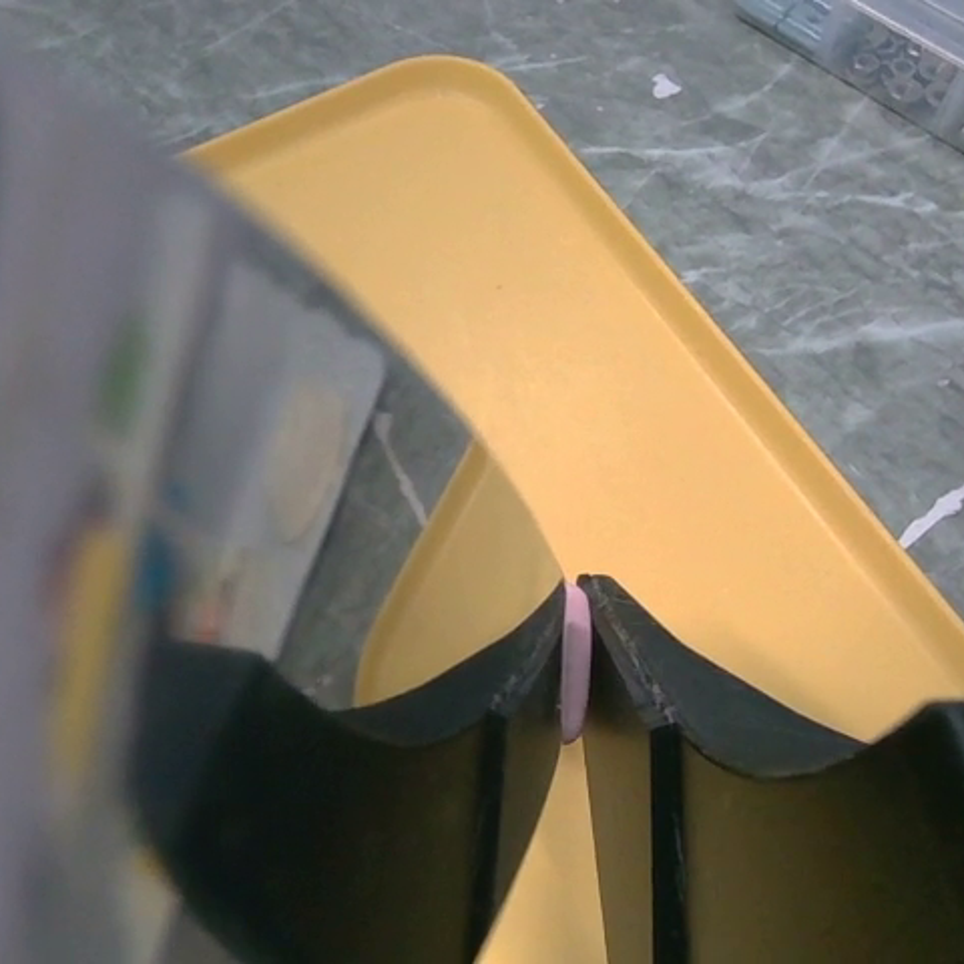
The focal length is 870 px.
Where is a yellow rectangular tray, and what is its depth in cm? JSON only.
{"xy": [420, 181], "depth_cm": 31.0}
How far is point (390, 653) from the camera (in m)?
0.25
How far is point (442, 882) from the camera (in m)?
0.07
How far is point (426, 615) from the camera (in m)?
0.25
